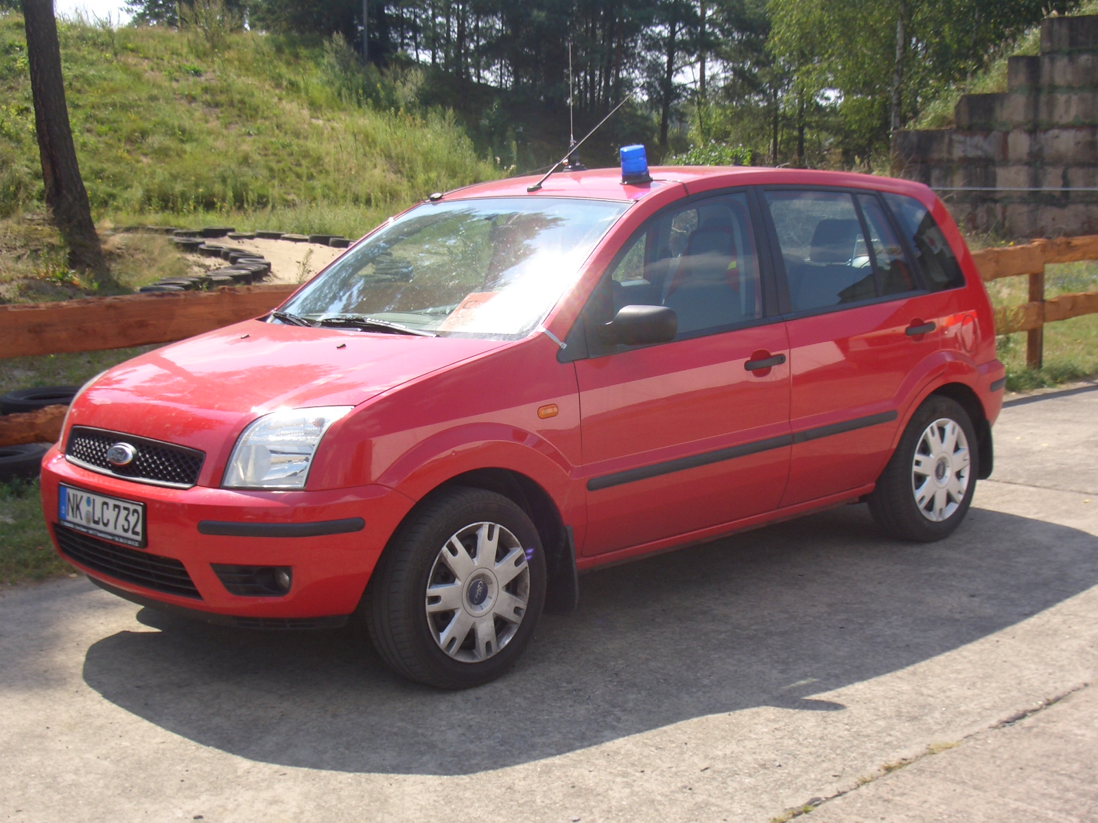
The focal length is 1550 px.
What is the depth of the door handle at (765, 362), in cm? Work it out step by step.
Edges: (744, 366), (786, 358)
Physical size: about 14.8 cm
Size in the image = sqrt((786 - 744)^2 + (366 - 358)^2) = 43 px
Depth = focal length * physical size / size in the image = 1550 * 14.8 / 43 = 533.5 cm
